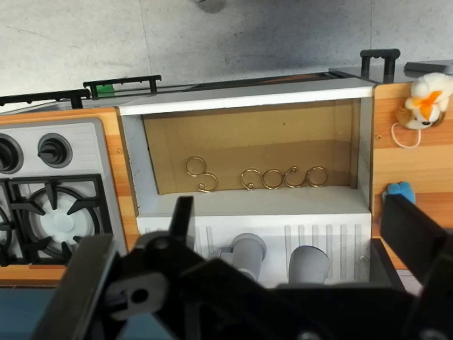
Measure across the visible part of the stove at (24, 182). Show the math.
True size ≈ 21.3 cm
Opposite edges: (20, 123), (31, 263)
Size in pixels = sqrt((31 - 20)^2 + (263 - 123)^2) = 140 px
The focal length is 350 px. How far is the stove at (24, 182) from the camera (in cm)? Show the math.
Depth = focal length * true size / size in pixels = 350 * 21.3 / 140 = 53.2 cm
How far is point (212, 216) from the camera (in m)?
0.497
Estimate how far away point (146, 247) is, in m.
0.112
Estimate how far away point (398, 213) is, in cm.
14.6
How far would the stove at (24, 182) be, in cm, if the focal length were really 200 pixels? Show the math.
Depth = focal length * true size / size in pixels = 200 * 21.3 / 140 = 30.4 cm
